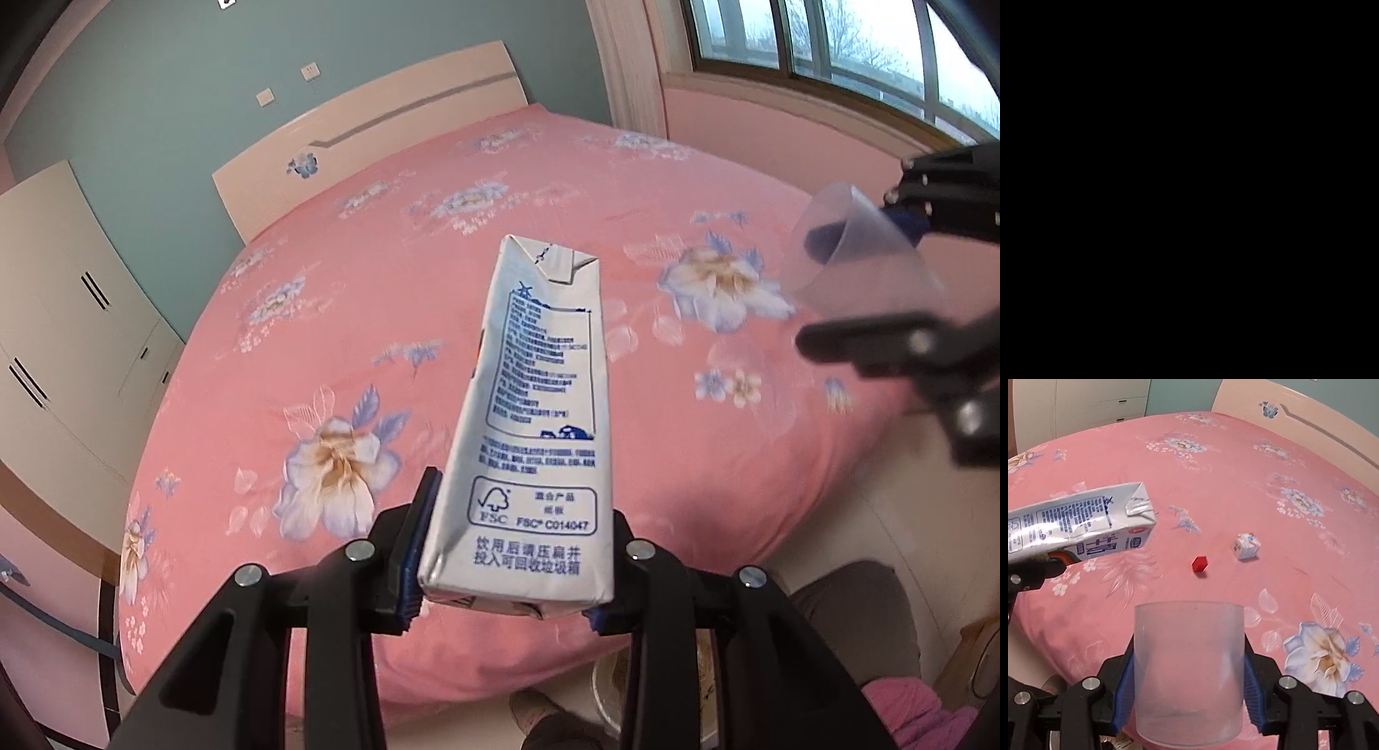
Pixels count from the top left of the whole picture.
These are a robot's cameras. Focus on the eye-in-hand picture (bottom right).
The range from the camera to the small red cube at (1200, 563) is 19.4 inches.
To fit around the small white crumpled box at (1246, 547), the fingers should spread 2.5 inches.
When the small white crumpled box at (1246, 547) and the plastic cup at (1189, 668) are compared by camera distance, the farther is the small white crumpled box.
